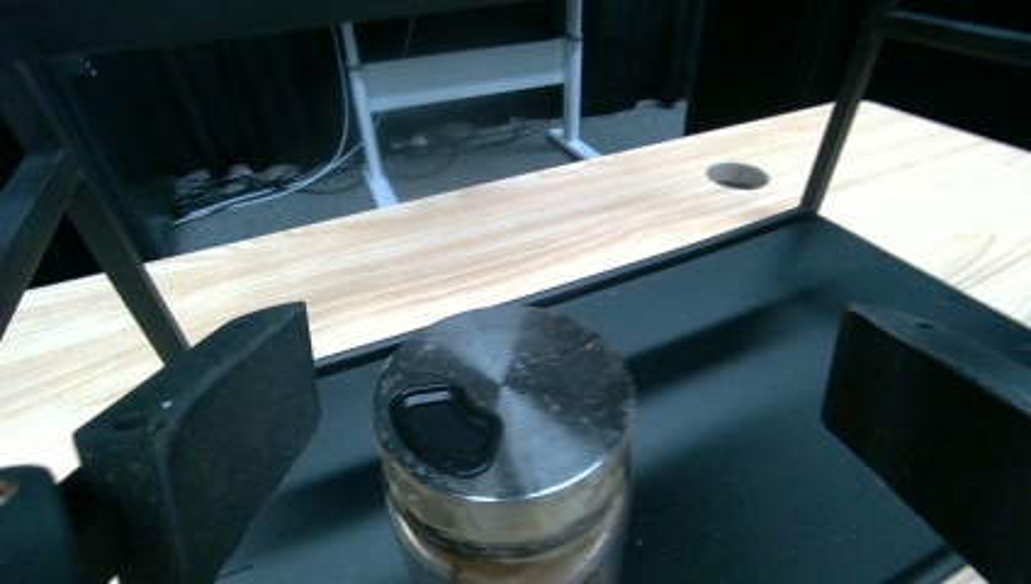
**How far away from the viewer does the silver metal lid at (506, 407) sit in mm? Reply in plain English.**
About 93 millimetres from the camera.

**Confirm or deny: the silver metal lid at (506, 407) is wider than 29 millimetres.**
yes

